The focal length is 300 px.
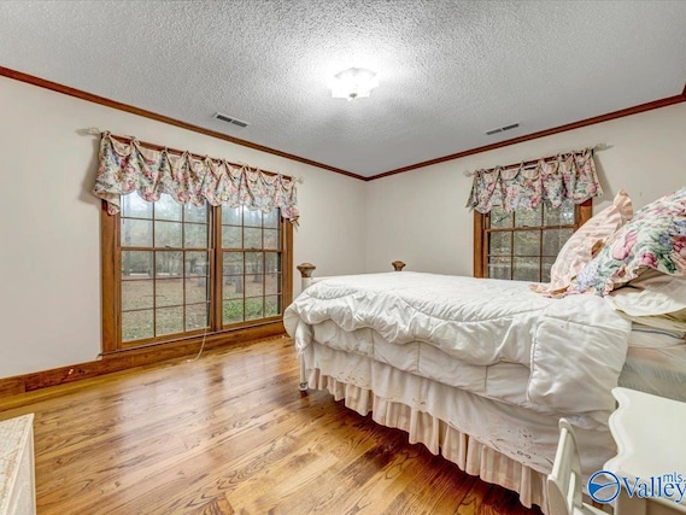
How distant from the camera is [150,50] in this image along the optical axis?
76.8 inches

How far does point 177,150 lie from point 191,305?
1.68m

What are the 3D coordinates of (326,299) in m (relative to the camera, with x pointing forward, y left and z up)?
(2.07, 0.12, -0.29)

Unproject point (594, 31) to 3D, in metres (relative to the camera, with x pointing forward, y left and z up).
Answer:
(1.91, -1.54, 1.38)

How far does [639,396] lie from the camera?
740 millimetres

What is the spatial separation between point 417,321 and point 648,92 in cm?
295

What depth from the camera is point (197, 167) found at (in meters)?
3.13

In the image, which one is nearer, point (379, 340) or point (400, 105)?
point (379, 340)

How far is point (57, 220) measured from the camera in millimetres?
2351

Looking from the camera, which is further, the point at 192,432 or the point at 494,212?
the point at 494,212

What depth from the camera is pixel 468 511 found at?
129 cm

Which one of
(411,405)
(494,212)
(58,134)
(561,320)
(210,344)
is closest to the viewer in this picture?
(561,320)

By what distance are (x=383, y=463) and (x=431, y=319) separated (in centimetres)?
79

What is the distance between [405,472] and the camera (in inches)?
59.5

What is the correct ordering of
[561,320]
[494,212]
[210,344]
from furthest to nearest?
1. [494,212]
2. [210,344]
3. [561,320]

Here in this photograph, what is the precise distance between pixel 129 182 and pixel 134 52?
1128mm

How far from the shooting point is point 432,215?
4.37 meters

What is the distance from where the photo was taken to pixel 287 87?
2.43 m

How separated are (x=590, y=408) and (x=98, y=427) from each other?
252 centimetres

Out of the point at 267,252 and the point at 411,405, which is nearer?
the point at 411,405

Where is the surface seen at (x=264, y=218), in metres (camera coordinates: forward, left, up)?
(3.95, 1.07, 0.52)

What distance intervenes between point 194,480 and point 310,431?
0.67 metres

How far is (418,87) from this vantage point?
2482mm
